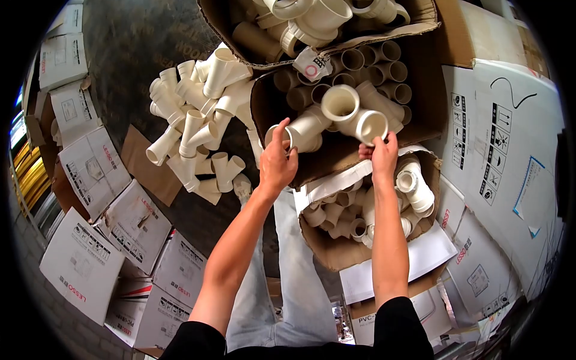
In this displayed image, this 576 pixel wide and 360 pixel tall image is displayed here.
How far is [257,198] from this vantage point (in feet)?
1.24

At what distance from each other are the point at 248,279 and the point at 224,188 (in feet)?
1.71

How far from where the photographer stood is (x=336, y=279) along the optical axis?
69.0 cm

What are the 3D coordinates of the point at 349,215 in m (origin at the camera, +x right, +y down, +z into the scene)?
(0.274, 0.173, 0.781)

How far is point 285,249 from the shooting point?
570 mm

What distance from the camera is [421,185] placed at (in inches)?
17.22

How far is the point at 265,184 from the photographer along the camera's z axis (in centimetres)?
39.2

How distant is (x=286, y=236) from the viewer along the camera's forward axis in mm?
609

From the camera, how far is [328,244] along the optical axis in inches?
31.48

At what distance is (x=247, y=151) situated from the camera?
0.88 m

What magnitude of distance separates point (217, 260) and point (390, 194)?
1.214 ft

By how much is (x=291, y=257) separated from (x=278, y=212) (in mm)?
241

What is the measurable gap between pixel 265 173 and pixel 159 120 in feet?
2.51

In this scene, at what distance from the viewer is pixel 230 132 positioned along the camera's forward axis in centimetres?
80.5

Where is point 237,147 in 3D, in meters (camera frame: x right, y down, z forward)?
(-0.255, -0.142, 0.877)

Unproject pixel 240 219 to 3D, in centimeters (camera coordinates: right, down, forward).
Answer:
(-9.7, 8.6, 35.7)

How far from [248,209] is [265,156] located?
0.388 feet

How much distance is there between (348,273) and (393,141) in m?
0.56
